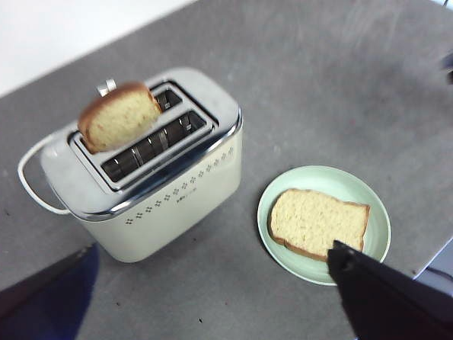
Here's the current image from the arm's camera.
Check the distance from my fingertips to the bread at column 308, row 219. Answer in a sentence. Right now, the bread at column 308, row 219 is 43.1 cm from the gripper tips.
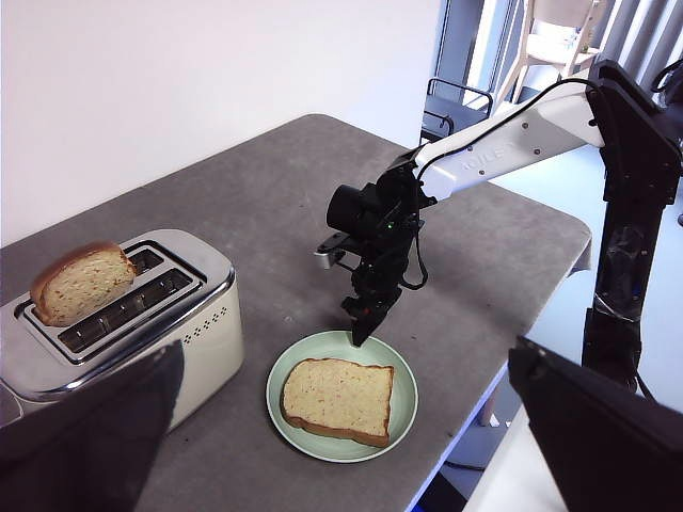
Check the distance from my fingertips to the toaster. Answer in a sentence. Right now, the toaster is 43.4 cm from the gripper tips.
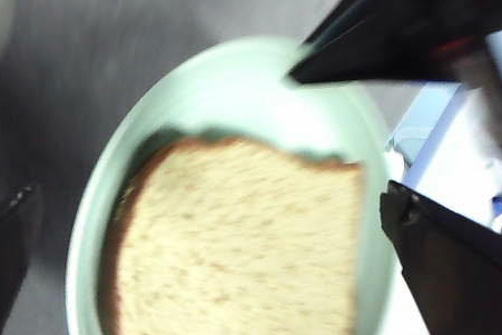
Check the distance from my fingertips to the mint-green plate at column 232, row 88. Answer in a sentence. Right now, the mint-green plate is 11.9 cm from the gripper tips.
